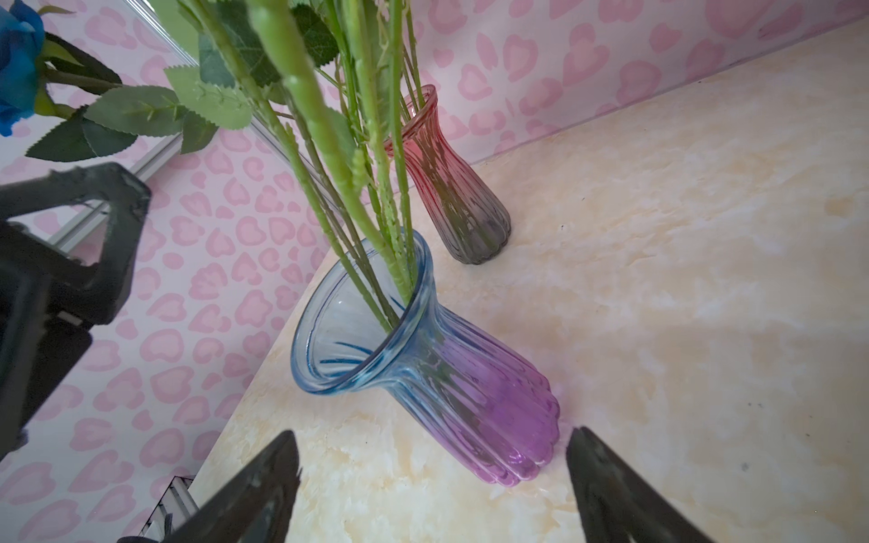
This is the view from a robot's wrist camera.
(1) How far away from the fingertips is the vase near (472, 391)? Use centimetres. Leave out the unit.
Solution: 11.1
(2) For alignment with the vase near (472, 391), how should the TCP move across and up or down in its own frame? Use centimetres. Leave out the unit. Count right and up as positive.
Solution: [2.9, -6.8]
